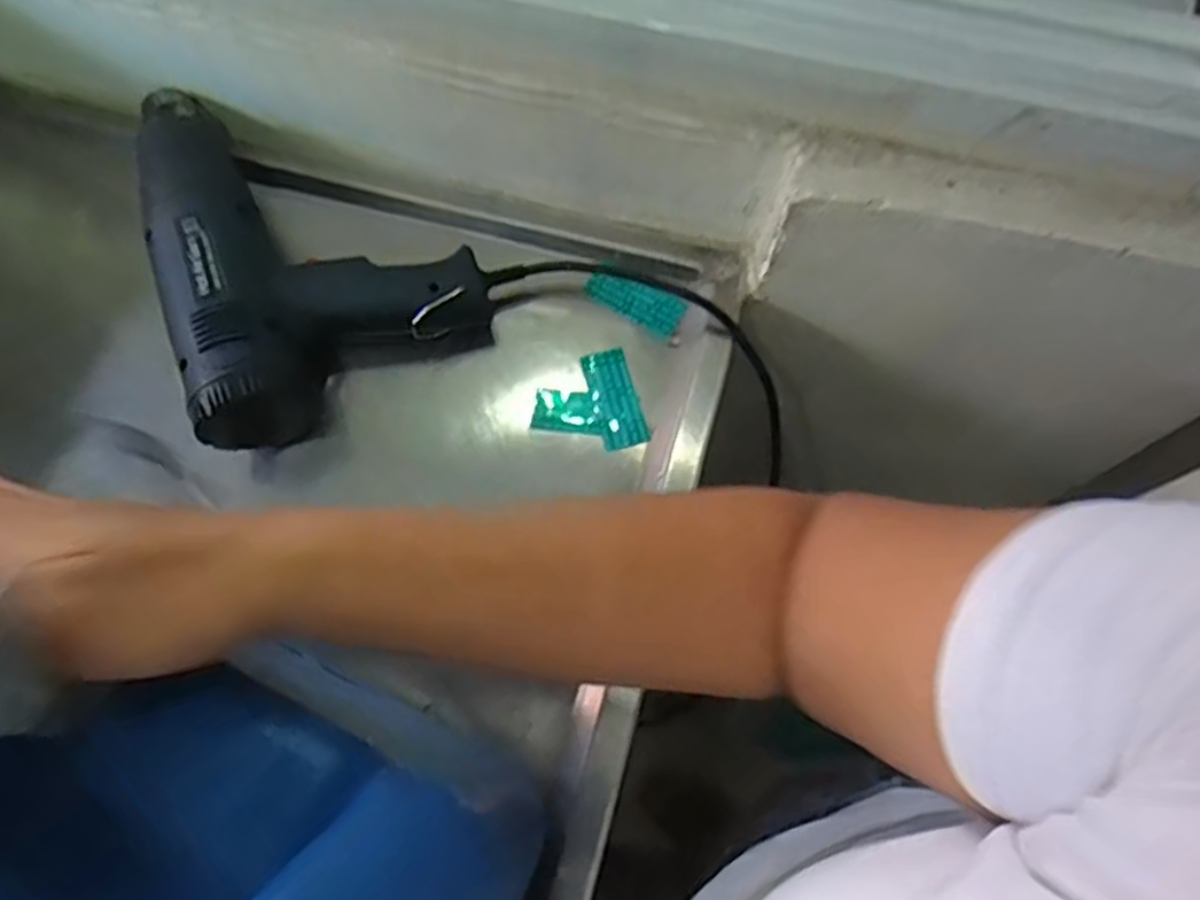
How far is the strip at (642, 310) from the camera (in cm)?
54.1
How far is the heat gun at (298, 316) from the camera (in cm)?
52.7
